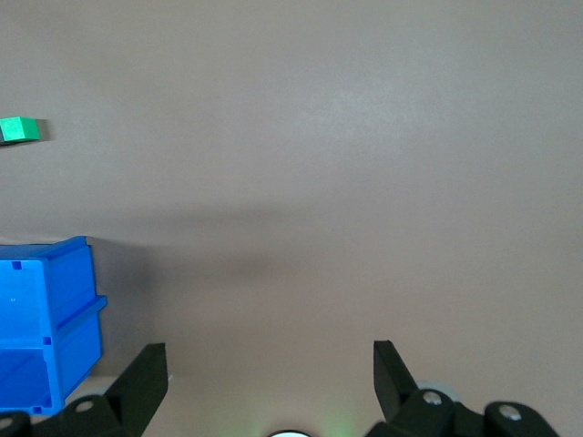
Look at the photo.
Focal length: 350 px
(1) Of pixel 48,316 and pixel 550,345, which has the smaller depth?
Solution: Pixel 48,316.
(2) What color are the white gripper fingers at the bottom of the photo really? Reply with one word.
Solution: Black
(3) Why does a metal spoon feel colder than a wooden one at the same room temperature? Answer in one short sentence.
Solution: Metal conducts heat away from your hand faster than wood does.
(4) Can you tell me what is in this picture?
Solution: A plain grayish surface with a blue plastic bin and a small green block at the left, and black gripper fingers along the bottom edge.
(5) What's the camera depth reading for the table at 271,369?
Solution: 0.680 m.
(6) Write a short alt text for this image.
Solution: Robot gripper view of a mostly bare surface with a few items near the left edge.
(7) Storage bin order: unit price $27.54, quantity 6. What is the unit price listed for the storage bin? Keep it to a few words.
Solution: $27.54 per bin
